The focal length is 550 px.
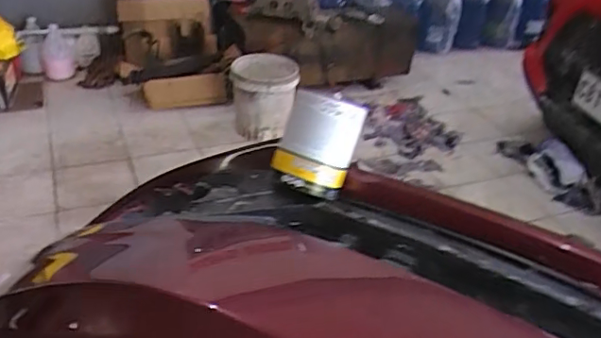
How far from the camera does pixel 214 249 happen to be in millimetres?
789

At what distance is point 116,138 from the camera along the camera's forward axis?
239.5 cm

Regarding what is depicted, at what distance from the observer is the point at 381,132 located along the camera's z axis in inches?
102.87

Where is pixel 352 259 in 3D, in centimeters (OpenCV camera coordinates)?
(8.0, 13.7, 84.1)

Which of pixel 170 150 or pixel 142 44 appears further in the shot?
pixel 142 44

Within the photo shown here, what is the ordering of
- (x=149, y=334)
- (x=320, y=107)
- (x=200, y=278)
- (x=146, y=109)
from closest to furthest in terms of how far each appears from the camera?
(x=149, y=334) < (x=320, y=107) < (x=200, y=278) < (x=146, y=109)

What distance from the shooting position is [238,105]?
245.4 cm

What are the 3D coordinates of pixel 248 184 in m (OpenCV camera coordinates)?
(-0.079, 0.024, 0.834)

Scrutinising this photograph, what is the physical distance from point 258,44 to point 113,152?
34.43 inches

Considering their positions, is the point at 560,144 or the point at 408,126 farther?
the point at 408,126

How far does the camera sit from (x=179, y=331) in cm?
57.8

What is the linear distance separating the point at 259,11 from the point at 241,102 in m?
0.560

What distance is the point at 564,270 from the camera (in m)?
0.672

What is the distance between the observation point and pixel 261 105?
2443mm

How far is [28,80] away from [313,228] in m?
2.317

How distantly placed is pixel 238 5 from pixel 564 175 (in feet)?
5.623

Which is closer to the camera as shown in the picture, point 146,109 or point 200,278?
point 200,278

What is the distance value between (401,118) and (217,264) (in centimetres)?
211.4

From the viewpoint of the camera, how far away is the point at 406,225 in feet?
2.345

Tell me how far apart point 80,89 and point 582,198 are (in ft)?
7.736

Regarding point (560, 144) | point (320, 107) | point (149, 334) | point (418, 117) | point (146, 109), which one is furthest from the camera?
point (418, 117)

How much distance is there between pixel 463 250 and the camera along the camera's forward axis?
67.6cm

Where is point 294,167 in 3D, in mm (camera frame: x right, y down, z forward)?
(-8, -2, 719)
